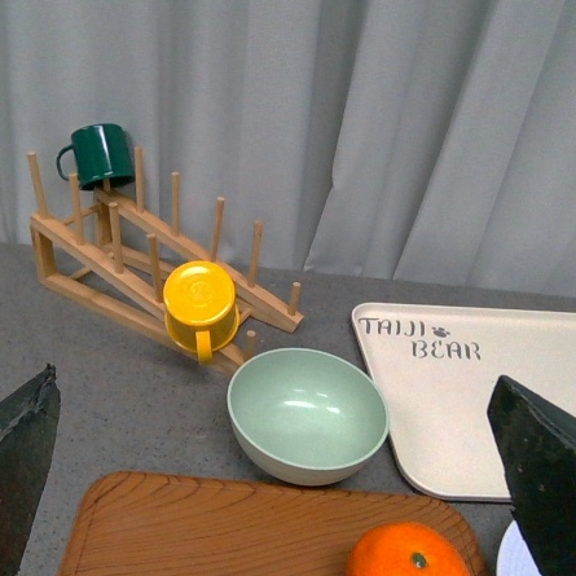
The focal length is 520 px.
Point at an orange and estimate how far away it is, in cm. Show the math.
Pixel: (401, 559)
Endpoints: (348, 560), (464, 560)
Span in the image = 464 - 348 = 116 px
Actual span ≈ 6.9 cm
Distance from the camera = focal length × actual span / span in the image = 520 × 6.9 / 116 = 30.9 cm
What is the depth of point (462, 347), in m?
0.607
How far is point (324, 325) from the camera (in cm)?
62.9
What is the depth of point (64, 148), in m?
0.667
